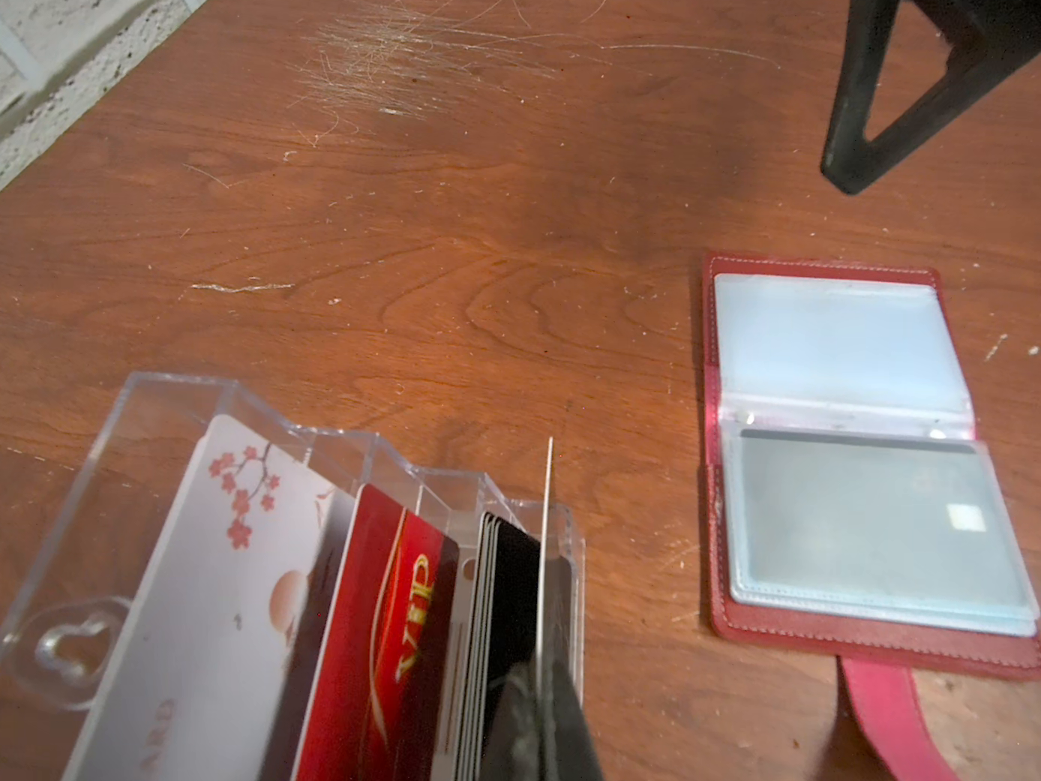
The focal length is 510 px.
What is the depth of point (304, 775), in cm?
9.4
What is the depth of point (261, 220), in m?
0.276
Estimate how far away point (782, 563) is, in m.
0.172
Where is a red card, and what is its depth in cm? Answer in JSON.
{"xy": [378, 629], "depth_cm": 11.9}
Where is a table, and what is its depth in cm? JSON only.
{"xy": [457, 240], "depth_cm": 26.2}
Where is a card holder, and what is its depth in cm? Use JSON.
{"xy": [808, 634], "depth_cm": 16.5}
